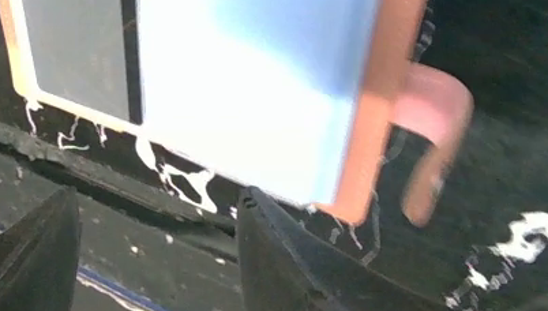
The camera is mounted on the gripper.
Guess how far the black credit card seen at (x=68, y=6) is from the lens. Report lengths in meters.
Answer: 0.206m.
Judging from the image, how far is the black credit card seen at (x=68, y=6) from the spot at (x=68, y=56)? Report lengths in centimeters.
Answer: 2.3cm.
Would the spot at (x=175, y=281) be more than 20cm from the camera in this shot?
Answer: Yes.
